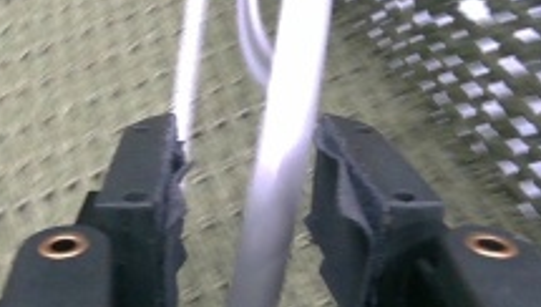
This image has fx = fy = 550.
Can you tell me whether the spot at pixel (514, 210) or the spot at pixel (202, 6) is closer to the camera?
The spot at pixel (514, 210)
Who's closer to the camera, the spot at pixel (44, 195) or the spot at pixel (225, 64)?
The spot at pixel (44, 195)
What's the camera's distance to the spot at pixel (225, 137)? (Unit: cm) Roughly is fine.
25 cm
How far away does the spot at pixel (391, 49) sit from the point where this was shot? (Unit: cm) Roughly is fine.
26 cm
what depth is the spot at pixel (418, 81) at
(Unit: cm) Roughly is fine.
25 cm
